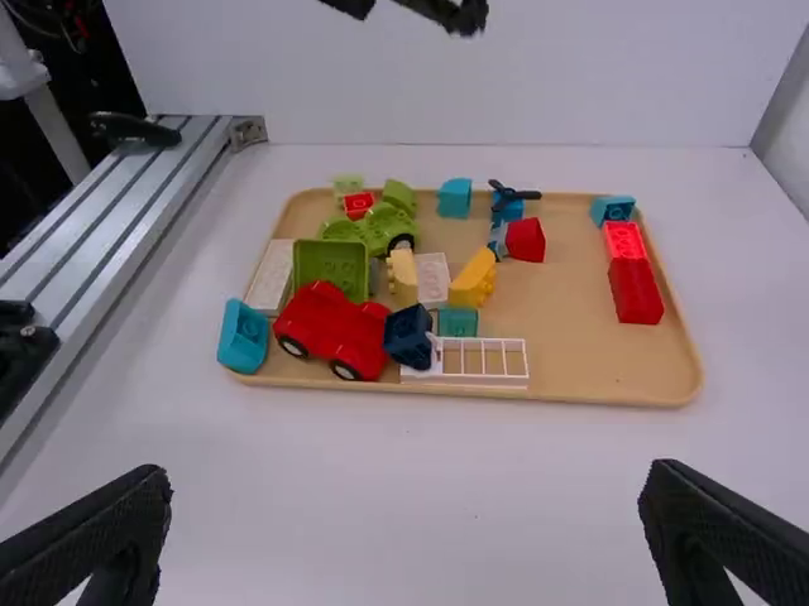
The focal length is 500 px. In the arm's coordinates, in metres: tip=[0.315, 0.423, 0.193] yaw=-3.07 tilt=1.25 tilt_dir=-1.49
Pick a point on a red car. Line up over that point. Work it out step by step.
Red car: pixel (331, 331)
Spot straight below the gripper: below the image
Error right in the image ≈ -0.063 m
Error up in the image ≈ 0.217 m
Image right, in the arm's axes = (cos(yaw), sin(yaw)) = (cos(-3.07), sin(-3.07)) = (-0.997, -0.072)
Image up, in the arm's axes = (-sin(yaw), cos(yaw)) = (0.072, -0.997)
Move = error right × image right + error up × image up = -0.063 × (-0.997, -0.072) + 0.217 × (0.072, -0.997) = (0.078, -0.212) m
Target = tip + move = (0.315, 0.423) + (0.078, -0.212) = (0.393, 0.211) m
Length of the move = √(0.078² + (-0.212)²) = 0.226 m
Lined up already (within 0.02 m)? 0.226 ≥ 0.02, so no
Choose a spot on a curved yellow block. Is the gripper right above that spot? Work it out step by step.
Curved yellow block: pixel (472, 278)
Spot straight below the gripper: below the image
Error right in the image ≈ 0.050 m
Error up in the image ≈ 0.276 m
Image right, in the arm's axes = (cos(yaw), sin(yaw)) = (cos(-3.07), sin(-3.07)) = (-0.997, -0.072)
Image up, in the arm's axes = (-sin(yaw), cos(yaw)) = (0.072, -0.997)
Move = error right × image right + error up × image up = 0.050 × (-0.997, -0.072) + 0.276 × (0.072, -0.997) = (-0.030, -0.279) m
Target = tip + move = (0.315, 0.423) + (-0.030, -0.279) = (0.285, 0.144) m
Length of the move = √((-0.030)² + (-0.279)²) = 0.281 m
Lined up (within 0.02 m)? 0.281 ≥ 0.02, so no
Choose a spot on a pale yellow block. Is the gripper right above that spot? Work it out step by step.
Pale yellow block: pixel (402, 275)
Spot straight below the gripper: below the image
Error right in the image ≈ -0.009 m
Error up in the image ≈ 0.281 m
Image right, in the arm's axes = (cos(yaw), sin(yaw)) = (cos(-3.07), sin(-3.07)) = (-0.997, -0.072)
Image up, in the arm's axes = (-sin(yaw), cos(yaw)) = (0.072, -0.997)
Move = error right × image right + error up × image up = -0.009 × (-0.997, -0.072) + 0.281 × (0.072, -0.997) = (0.029, -0.280) m
Target = tip + move = (0.315, 0.423) + (0.029, -0.280) = (0.344, 0.143) m
Length of the move = √(0.029² + (-0.280)²) = 0.281 m
Lined up (within 0.02 m)? 0.281 ≥ 0.02, so no
